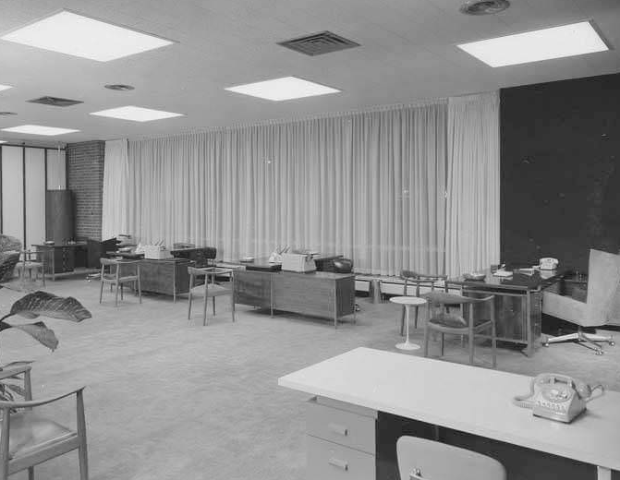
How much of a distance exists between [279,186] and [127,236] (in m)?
3.95

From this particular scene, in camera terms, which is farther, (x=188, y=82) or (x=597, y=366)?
(x=188, y=82)

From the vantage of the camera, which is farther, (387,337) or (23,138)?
(23,138)

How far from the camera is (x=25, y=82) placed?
6.49 metres

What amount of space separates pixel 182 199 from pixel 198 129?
158 cm

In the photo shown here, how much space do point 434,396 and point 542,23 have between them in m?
3.78

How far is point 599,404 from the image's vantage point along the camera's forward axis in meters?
2.06

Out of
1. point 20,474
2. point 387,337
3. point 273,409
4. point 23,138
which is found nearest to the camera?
point 20,474

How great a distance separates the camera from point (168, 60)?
18.3 ft

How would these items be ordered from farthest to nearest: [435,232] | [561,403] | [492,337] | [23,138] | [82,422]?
[23,138] → [435,232] → [492,337] → [82,422] → [561,403]

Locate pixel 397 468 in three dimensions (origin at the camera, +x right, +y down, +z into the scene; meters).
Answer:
(0.37, 0.95, 2.28)

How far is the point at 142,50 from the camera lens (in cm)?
519

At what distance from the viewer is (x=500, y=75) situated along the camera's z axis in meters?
6.42

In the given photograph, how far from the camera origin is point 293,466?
3.12 metres

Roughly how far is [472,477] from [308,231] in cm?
809

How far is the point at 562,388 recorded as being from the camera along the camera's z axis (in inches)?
76.9

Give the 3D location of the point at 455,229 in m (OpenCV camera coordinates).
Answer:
(2.09, -0.15, 7.81)

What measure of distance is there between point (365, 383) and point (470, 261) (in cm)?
577

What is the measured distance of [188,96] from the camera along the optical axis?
7.42m

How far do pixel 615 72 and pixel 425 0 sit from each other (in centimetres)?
351

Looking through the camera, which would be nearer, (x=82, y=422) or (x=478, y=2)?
(x=82, y=422)

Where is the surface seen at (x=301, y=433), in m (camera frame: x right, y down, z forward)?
(-0.06, 1.27, 3.58)

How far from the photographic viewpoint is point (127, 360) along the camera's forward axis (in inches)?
209
